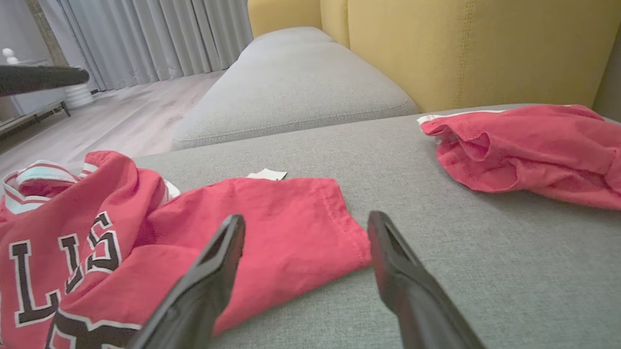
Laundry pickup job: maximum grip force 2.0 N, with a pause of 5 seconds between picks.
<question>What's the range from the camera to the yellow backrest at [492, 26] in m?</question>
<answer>About 0.51 m</answer>
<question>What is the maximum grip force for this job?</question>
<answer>2.0 N</answer>
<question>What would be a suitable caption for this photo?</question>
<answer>A dark gripper reaches over red clothing lying on a grey and yellow sofa.</answer>
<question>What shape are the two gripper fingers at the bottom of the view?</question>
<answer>They are long and narrow, with rounded tips.</answer>
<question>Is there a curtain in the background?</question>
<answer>Yes, a grey curtain hangs in the background.</answer>
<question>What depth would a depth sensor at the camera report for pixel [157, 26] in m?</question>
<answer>About 3.35 m</answer>
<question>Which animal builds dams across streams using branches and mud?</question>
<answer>The beaver builds dams from branches and mud.</answer>
